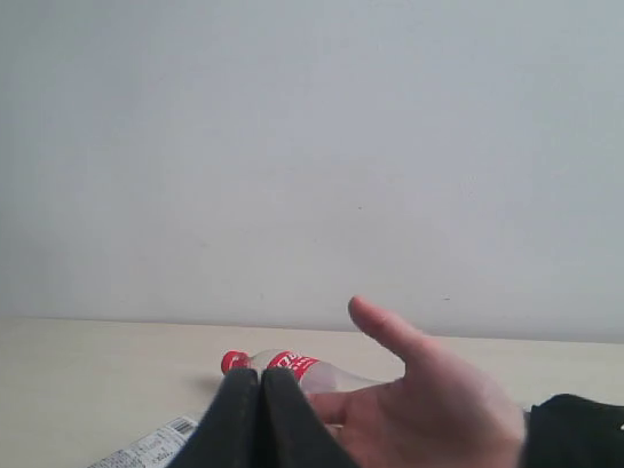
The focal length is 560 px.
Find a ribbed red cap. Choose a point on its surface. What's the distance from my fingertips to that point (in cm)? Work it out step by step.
Where the fingertips would meet: pixel (262, 410), depth ≈ 12.0 cm
Ribbed red cap: pixel (238, 357), depth ≈ 63.4 cm
Ahead = object depth - fingertip depth = 63.4 - 12.0 = 51.4 cm
Right of the fingertips ≈ -2.0 cm
Down from the fingertips ≈ 8.5 cm
Total distance = √(ahead² + right² + down²) = √(51.4² + (-2.0)² + 8.5²) = 52.1 cm
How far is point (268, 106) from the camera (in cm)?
69.7
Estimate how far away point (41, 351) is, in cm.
84.9
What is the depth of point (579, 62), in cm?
55.3
